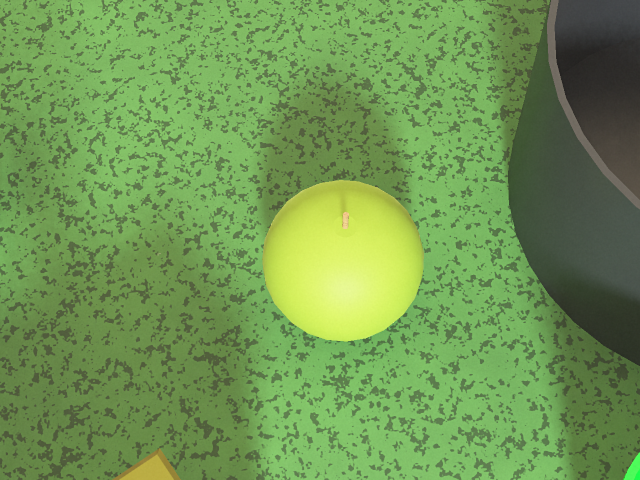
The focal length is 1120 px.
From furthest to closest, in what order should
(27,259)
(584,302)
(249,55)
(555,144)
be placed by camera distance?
1. (249,55)
2. (27,259)
3. (584,302)
4. (555,144)

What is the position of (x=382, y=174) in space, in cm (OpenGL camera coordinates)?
(3.0, 3.2, -54.3)

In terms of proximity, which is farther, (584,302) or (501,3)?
(501,3)

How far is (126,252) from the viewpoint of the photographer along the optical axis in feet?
1.717

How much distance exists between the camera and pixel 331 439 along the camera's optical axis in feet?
1.589

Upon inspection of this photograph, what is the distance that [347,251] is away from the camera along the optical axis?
0.454 m

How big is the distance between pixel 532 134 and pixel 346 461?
0.524 feet

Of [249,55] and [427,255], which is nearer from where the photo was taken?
[427,255]

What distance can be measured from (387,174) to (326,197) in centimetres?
8.2

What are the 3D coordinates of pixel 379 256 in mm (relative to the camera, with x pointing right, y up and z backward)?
(24, -7, -457)

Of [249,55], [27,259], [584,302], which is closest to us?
[584,302]

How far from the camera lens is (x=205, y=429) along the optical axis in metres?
0.486

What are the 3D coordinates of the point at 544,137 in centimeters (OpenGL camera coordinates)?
(9.1, 4.1, -45.4)

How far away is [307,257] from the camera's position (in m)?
0.457

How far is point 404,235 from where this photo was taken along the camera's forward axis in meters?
0.466

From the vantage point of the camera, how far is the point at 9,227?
529 mm

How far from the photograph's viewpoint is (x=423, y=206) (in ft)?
1.757

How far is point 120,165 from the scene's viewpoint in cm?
54.4

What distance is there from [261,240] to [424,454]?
0.411 feet

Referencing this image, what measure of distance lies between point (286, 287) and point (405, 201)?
98 millimetres

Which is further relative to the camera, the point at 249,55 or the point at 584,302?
the point at 249,55

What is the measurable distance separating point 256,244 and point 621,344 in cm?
17.1

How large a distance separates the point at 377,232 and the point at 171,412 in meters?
0.122
